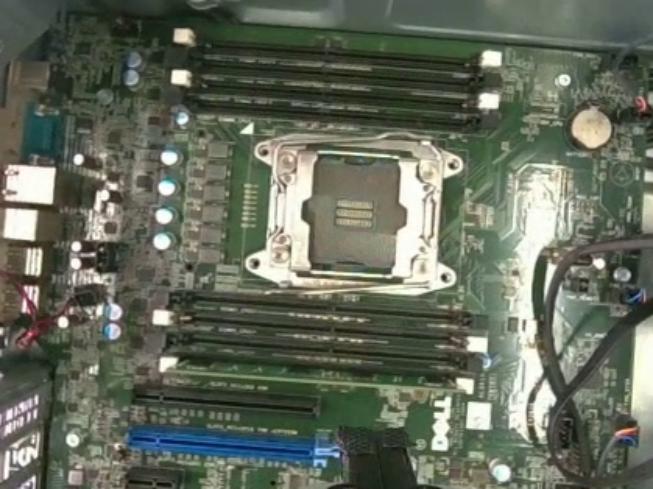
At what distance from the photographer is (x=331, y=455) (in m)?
0.297

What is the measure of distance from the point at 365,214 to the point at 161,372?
12.9cm

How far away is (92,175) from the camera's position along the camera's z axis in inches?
12.30

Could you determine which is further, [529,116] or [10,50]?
[529,116]

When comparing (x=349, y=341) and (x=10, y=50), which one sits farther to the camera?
(x=349, y=341)

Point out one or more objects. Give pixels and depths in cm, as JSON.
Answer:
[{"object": "socket", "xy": [356, 217], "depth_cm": 30.5}]

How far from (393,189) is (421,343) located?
7.7 cm

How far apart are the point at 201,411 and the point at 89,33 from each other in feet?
0.659

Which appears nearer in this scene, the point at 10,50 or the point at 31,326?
the point at 10,50

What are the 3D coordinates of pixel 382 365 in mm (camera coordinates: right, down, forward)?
(28, 60, 305)

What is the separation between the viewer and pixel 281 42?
30.8 cm

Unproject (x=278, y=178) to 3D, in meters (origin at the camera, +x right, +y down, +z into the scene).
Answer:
(-0.024, -0.033, 0.305)

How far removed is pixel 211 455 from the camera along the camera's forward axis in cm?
30.6

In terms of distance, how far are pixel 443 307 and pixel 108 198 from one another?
0.174 metres

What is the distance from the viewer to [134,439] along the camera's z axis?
11.92 inches

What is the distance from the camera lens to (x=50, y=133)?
309 millimetres

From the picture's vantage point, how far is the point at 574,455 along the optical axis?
0.980ft

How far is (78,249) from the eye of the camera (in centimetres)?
29.9
